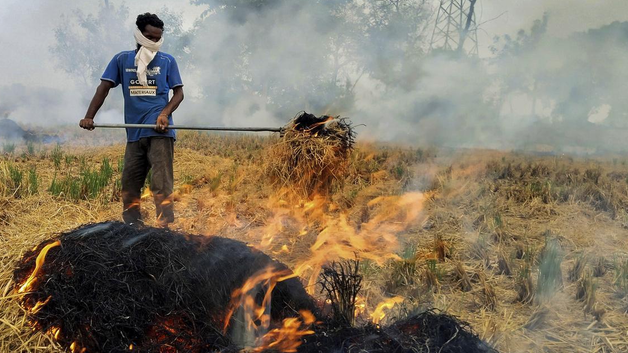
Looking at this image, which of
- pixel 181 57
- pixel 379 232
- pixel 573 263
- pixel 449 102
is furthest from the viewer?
pixel 181 57

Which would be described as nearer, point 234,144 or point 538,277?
point 538,277

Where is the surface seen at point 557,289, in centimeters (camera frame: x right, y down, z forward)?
(174, 81, 309)

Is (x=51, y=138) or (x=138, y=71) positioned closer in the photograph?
(x=138, y=71)

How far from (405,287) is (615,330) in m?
1.31

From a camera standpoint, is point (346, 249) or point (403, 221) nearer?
point (346, 249)

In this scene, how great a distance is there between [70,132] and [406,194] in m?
13.9

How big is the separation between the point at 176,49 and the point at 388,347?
80.1ft

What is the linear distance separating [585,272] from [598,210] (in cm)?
255

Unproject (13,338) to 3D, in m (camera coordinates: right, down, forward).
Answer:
(-1.27, 0.68, 1.81)

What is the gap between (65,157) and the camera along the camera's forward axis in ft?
25.4

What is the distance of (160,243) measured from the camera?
223 centimetres

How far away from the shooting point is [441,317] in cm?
204

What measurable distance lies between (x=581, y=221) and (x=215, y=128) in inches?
168

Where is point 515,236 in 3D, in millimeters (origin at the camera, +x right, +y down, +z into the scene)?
(2087, 626, 4478)

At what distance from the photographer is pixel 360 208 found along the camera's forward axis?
5.60 m

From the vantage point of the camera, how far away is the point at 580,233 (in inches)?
179

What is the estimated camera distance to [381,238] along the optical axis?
4.64m

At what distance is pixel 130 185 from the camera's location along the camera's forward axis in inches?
159

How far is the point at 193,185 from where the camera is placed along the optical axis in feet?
22.5

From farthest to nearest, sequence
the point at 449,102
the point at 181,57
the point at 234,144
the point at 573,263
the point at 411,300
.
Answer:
the point at 181,57
the point at 234,144
the point at 449,102
the point at 573,263
the point at 411,300

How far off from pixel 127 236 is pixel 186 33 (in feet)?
75.1

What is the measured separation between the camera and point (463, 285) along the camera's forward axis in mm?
3297
